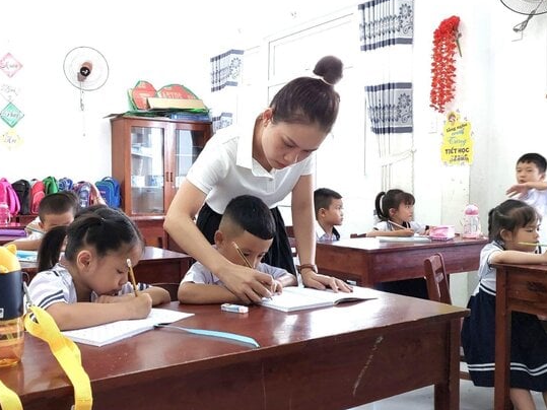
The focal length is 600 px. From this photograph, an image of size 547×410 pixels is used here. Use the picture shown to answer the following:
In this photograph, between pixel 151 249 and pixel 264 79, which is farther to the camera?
pixel 264 79

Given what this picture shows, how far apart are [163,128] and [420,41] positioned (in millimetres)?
2897

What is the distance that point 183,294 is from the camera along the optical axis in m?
1.41

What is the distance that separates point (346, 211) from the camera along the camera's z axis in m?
5.09

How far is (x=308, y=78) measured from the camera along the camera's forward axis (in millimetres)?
1424

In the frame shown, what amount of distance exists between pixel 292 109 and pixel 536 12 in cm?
301

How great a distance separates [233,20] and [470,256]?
400 cm

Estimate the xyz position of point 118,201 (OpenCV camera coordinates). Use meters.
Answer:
(-1.58, -0.04, 6.04)

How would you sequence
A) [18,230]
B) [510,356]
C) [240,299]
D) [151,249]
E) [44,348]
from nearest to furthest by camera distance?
[44,348]
[240,299]
[510,356]
[151,249]
[18,230]

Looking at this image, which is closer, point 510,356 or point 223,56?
point 510,356

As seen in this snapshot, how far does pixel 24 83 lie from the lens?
5764 mm

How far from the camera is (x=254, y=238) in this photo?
1476 mm

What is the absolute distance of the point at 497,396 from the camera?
2135 millimetres

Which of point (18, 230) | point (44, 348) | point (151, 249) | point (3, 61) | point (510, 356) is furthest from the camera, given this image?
point (3, 61)

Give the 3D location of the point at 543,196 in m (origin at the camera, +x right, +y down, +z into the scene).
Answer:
(1.60, -0.05, 3.65)

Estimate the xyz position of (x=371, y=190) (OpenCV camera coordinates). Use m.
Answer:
(0.78, -0.12, 4.80)

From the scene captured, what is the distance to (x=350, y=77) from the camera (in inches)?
197

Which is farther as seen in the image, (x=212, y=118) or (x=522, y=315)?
(x=212, y=118)

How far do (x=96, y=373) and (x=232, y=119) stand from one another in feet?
18.3

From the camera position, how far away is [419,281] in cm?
326

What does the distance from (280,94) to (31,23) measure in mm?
5204

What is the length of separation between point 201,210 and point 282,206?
3.83m

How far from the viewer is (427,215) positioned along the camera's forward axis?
439cm
